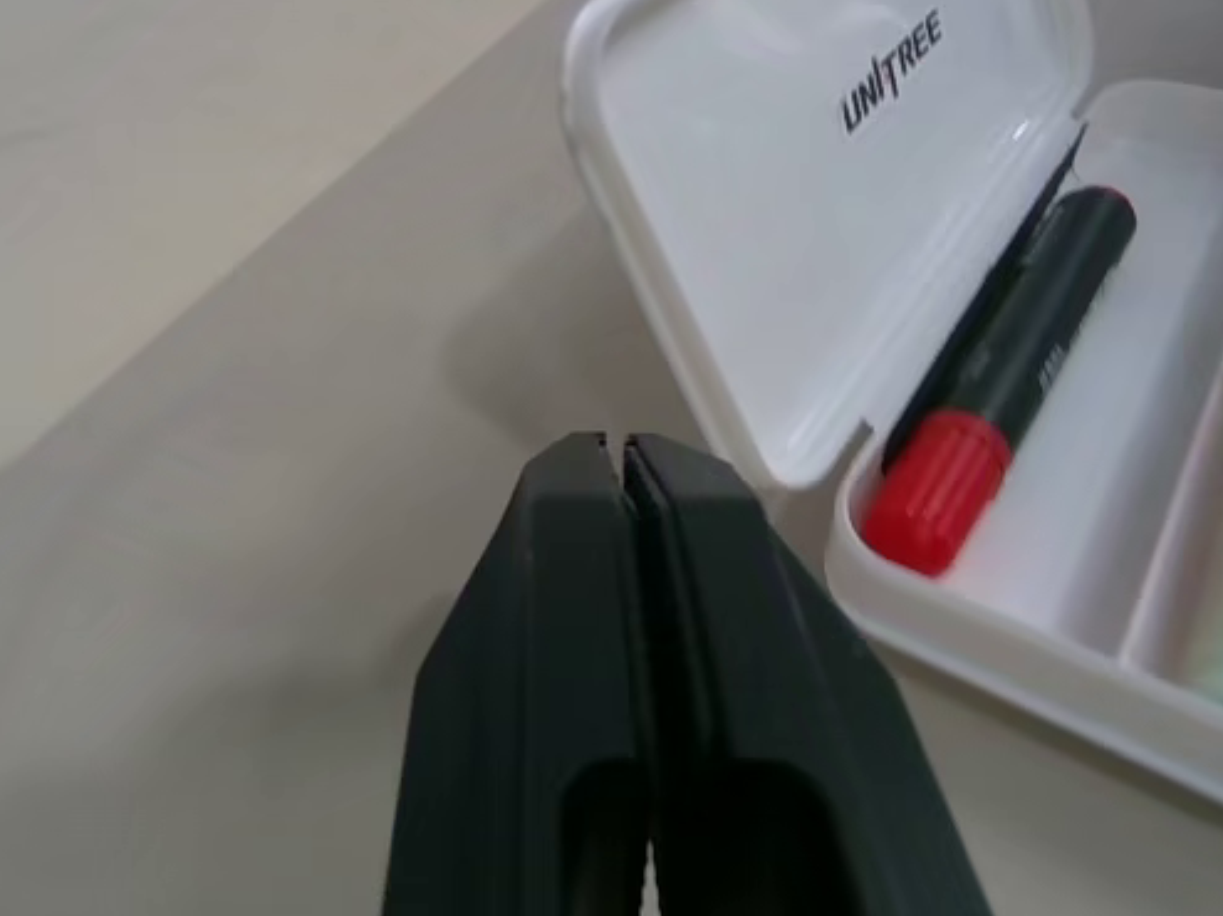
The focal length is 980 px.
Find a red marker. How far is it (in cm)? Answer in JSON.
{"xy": [949, 474], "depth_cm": 16.9}
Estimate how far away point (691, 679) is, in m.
0.064
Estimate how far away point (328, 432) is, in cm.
21.7
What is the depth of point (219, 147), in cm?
33.0
